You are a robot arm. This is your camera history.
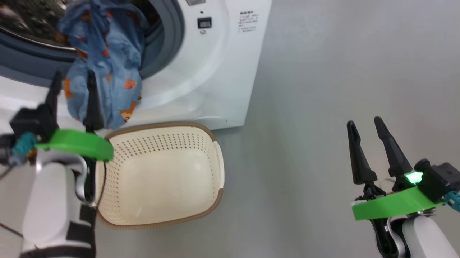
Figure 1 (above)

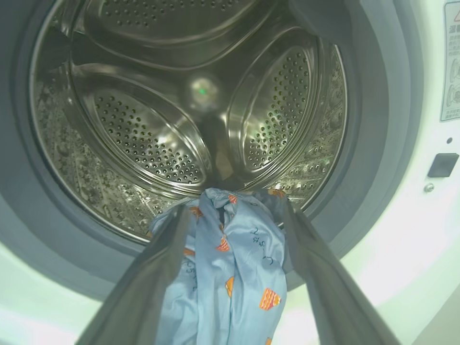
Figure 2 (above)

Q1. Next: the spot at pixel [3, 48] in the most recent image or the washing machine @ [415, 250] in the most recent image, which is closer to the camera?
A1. spot at pixel [3, 48] in the most recent image

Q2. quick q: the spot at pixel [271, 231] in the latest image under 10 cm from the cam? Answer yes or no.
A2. no

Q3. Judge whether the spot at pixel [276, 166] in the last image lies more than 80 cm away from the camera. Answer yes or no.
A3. no

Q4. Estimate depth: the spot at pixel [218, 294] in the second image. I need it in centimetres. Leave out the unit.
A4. 22.2

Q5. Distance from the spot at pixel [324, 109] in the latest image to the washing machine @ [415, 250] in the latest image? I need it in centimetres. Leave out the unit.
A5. 33.2

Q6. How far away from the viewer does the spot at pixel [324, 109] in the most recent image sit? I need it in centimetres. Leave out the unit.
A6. 47.7

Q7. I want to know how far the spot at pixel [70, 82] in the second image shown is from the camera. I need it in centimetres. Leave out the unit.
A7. 44.6

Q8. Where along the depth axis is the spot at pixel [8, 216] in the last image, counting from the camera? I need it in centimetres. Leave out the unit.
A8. 17.2

